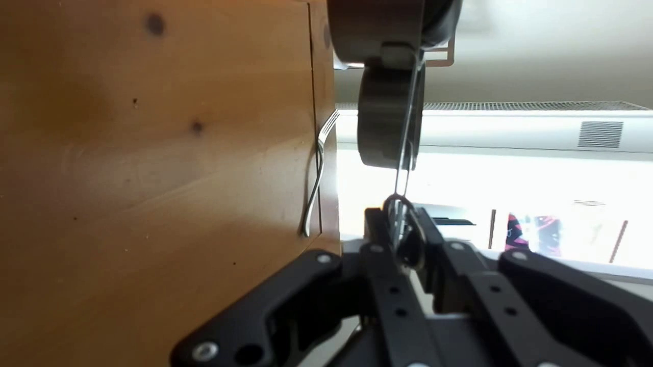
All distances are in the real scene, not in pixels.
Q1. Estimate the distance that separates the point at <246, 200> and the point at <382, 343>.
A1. 29.8 cm

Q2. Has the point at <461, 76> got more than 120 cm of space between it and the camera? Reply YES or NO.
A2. YES

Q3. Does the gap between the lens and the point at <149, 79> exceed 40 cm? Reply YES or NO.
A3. NO

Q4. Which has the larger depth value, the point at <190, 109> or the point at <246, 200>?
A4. the point at <246, 200>

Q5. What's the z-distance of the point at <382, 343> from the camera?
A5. 8.2 cm

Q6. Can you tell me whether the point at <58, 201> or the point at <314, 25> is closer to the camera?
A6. the point at <58, 201>

